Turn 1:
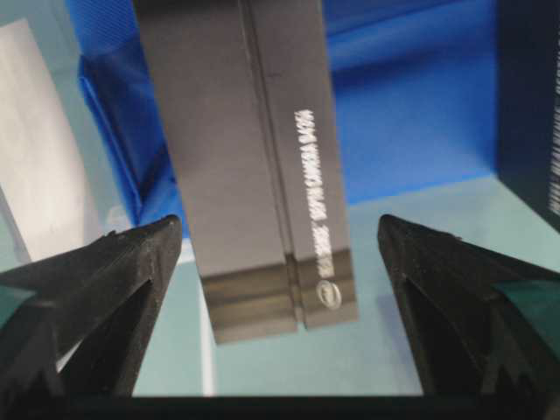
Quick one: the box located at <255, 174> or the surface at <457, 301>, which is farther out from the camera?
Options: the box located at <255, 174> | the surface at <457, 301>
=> the box located at <255, 174>
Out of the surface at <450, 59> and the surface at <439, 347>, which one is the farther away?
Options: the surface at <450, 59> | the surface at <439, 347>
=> the surface at <450, 59>
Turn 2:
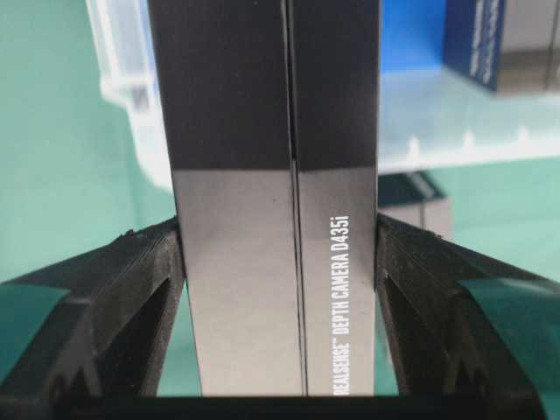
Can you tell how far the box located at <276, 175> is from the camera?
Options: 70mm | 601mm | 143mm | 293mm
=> 143mm
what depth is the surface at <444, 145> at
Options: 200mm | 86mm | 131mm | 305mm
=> 305mm
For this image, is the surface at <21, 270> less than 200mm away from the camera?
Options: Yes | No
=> No
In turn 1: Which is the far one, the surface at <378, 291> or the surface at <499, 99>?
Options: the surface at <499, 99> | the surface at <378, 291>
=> the surface at <378, 291>
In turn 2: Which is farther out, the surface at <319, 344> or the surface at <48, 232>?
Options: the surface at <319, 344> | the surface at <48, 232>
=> the surface at <48, 232>
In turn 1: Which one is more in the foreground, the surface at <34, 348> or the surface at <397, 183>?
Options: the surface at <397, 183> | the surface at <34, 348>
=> the surface at <34, 348>
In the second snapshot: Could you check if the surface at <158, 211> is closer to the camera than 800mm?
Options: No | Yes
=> Yes
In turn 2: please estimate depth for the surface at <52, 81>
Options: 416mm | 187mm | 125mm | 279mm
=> 416mm
